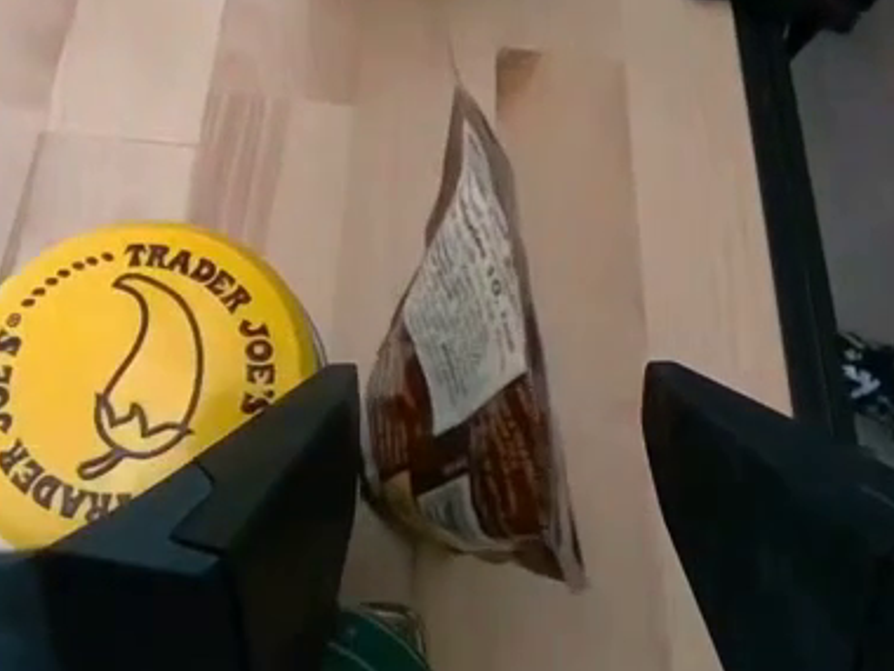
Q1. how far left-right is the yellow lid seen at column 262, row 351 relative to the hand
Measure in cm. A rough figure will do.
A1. Something like 3 centimeters left.

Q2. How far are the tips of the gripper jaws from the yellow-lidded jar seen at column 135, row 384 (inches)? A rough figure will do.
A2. 2 inches, roughly.

